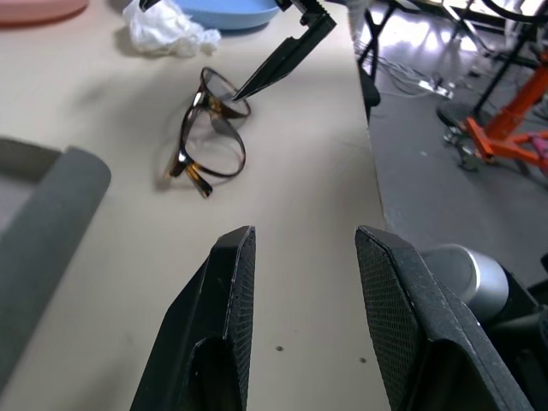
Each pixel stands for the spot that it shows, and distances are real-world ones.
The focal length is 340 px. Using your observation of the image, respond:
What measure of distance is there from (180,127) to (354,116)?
144 mm

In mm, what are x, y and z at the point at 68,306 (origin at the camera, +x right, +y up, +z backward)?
(-86, -42, -139)

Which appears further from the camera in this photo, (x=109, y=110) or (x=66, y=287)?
(x=109, y=110)

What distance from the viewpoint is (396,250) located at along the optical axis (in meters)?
0.075

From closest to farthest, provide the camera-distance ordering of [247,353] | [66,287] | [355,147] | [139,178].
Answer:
[247,353] → [66,287] → [139,178] → [355,147]

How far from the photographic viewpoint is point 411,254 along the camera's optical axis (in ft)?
0.242

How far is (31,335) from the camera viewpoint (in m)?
0.128

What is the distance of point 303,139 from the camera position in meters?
0.249

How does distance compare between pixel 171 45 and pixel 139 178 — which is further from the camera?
pixel 171 45

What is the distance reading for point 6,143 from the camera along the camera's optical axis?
0.511 feet

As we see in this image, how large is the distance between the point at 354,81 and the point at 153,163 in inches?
8.59

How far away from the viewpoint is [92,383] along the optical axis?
12.0 centimetres

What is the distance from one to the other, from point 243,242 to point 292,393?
70 mm

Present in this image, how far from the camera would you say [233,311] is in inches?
2.50

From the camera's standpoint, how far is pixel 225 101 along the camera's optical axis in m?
0.261

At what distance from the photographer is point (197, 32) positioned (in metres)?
0.327

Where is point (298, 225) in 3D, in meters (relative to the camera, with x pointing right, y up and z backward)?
(0.014, -0.011, -0.191)

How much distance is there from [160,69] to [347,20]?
0.294 meters

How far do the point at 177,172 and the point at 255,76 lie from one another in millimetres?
80

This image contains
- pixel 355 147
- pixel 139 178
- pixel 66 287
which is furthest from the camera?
pixel 355 147

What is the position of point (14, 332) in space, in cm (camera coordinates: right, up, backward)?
(-9.4, -4.6, -12.1)
